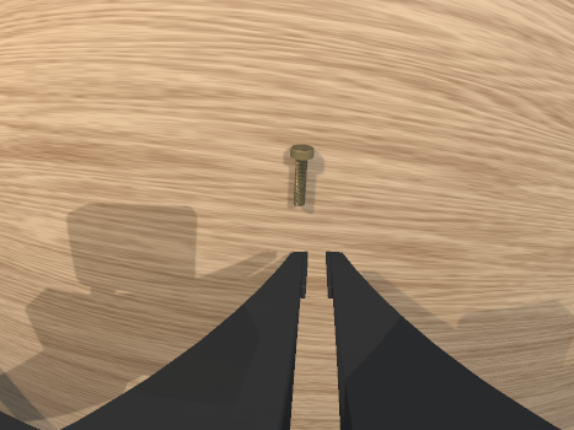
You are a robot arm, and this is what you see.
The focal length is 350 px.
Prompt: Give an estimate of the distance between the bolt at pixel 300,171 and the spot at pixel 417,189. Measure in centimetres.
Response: 5.5

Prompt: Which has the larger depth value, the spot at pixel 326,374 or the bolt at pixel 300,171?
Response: spot at pixel 326,374

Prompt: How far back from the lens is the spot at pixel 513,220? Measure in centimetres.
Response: 15.8

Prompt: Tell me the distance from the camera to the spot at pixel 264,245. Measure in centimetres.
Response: 16.6

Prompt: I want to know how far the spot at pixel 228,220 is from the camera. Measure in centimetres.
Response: 16.0

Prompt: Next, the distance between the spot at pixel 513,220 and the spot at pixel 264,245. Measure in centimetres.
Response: 12.9

